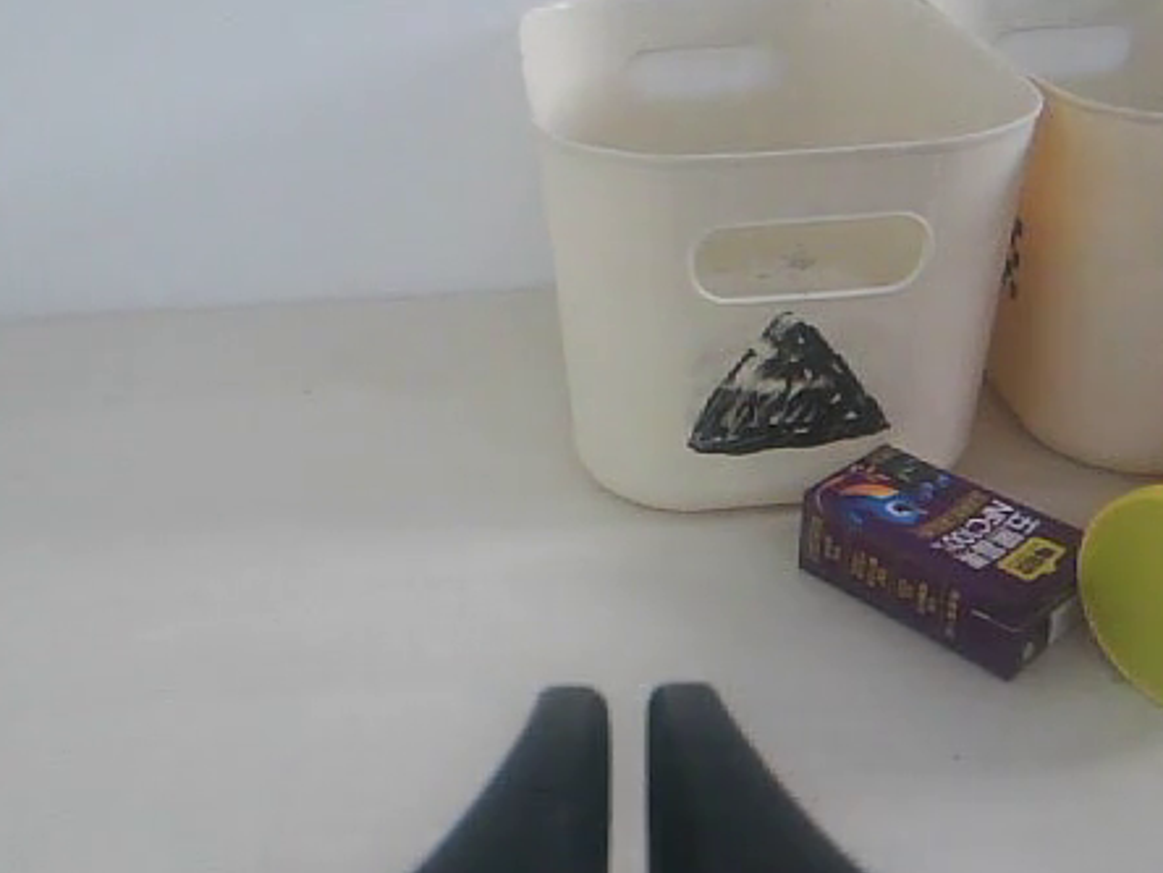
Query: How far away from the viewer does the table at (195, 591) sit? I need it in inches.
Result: 17.8 inches.
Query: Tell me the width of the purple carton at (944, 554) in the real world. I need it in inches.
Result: 2.2 inches.
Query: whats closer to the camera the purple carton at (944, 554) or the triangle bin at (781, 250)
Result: The purple carton.
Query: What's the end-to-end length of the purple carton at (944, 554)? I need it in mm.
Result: 94 millimeters.
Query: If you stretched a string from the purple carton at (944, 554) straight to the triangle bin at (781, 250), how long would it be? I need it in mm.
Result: 132 millimeters.
